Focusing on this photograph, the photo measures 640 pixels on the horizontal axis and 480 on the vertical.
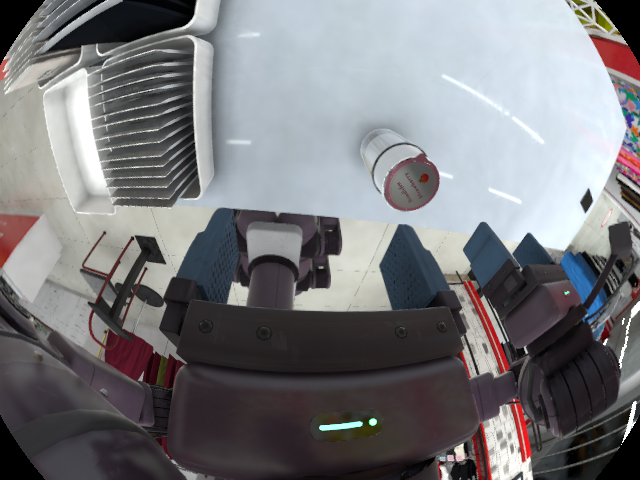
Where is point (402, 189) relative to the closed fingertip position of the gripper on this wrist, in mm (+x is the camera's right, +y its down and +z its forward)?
(95, -56, 97)

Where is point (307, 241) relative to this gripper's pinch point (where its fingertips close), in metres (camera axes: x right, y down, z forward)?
(-0.042, 0.005, 0.654)

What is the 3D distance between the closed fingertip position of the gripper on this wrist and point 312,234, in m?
0.654

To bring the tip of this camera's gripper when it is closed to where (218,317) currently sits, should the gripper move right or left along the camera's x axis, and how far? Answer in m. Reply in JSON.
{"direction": "left", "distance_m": 0.028}

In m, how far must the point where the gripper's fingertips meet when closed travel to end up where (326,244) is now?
0.683

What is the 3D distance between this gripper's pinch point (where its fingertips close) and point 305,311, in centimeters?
6.9

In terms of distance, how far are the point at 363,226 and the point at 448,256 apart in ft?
3.068

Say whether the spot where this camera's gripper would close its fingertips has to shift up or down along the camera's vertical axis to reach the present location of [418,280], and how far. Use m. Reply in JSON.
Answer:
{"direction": "down", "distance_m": 0.020}

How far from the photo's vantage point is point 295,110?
276mm

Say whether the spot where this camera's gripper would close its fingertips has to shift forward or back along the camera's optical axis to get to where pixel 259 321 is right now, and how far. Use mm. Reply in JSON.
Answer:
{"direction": "back", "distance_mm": 71}

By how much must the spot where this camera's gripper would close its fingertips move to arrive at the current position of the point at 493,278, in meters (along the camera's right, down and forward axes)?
(0.149, 0.032, 0.012)

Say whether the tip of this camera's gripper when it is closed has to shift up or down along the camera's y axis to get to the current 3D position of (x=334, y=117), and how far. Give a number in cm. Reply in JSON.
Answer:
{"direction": "up", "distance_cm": 17.9}

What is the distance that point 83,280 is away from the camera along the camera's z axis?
5.955ft

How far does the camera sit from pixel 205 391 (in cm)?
4.1

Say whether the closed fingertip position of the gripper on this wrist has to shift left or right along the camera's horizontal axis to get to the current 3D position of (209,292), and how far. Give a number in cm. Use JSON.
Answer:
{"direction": "left", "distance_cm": 4.2}

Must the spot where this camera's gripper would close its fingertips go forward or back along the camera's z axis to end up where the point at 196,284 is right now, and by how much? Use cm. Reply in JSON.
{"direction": "back", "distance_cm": 5.8}

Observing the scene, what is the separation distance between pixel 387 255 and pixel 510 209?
0.527 m

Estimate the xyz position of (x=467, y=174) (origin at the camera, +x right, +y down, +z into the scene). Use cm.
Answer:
(28.9, -12.8, 35.0)

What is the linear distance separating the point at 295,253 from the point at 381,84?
1.956ft

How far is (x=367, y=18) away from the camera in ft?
0.597
